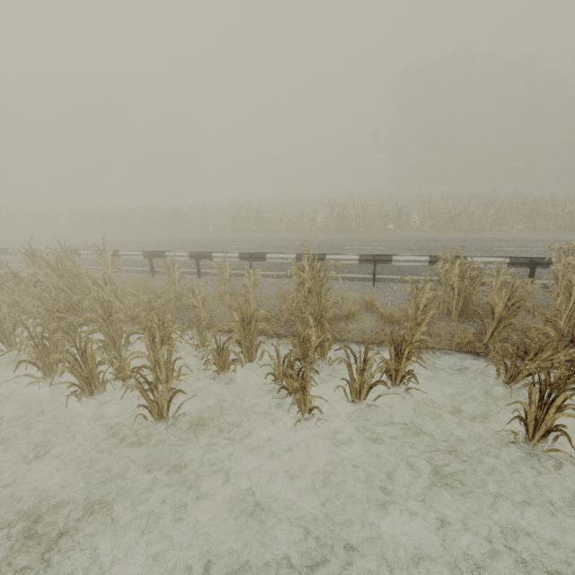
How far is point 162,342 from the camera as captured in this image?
16.5 ft

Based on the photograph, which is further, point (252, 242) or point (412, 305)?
point (252, 242)

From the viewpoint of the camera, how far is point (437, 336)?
6082 millimetres

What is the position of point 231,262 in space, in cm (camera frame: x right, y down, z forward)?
(-225, -99, 1152)

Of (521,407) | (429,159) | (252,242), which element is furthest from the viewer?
(429,159)

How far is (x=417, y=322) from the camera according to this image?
4.76 meters

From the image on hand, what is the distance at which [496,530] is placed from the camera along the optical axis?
335 centimetres

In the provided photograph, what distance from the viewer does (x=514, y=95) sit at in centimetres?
3481

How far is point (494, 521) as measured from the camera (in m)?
3.44

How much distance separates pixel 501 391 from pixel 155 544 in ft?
18.9

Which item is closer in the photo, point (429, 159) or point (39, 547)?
point (39, 547)

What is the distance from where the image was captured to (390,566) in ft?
10.1

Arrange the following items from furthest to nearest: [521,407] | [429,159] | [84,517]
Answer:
[429,159] → [521,407] → [84,517]

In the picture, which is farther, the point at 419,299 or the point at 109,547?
the point at 419,299

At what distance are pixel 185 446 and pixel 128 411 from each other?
159 cm

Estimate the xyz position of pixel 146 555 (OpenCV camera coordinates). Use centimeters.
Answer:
(-160, 306, 328)

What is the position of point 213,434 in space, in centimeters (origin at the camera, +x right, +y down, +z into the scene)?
(-125, 247, 484)

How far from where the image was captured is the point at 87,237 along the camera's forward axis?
19.9 meters
